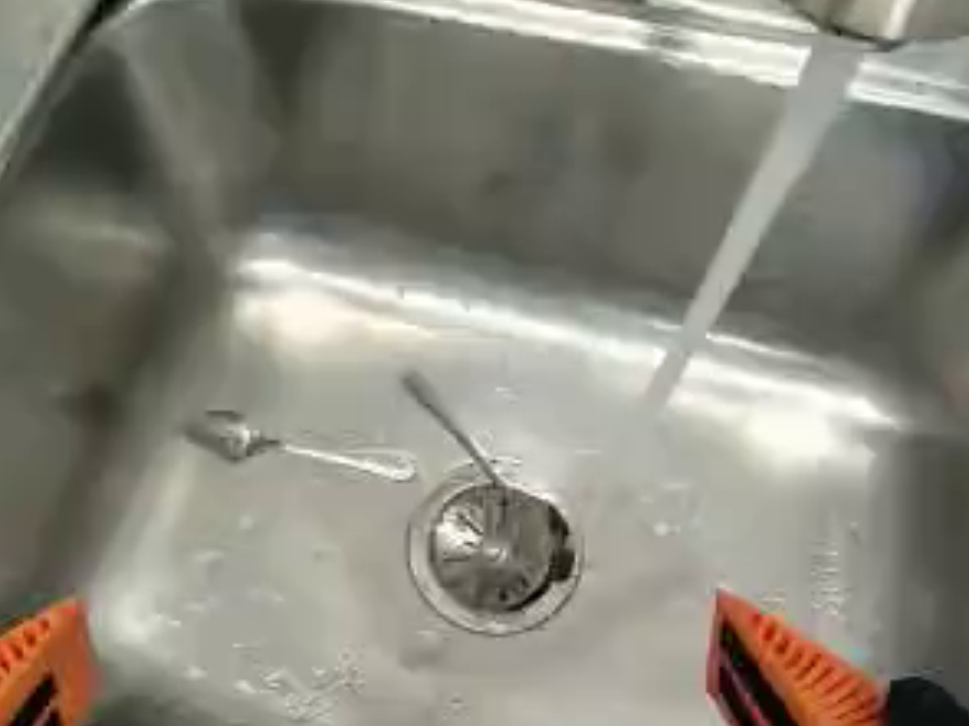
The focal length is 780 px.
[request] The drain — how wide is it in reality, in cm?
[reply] roughly 11.0 cm
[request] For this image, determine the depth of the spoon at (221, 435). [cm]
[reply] 53.3 cm, roughly.
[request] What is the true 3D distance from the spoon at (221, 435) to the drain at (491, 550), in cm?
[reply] Approximately 19.7 cm.
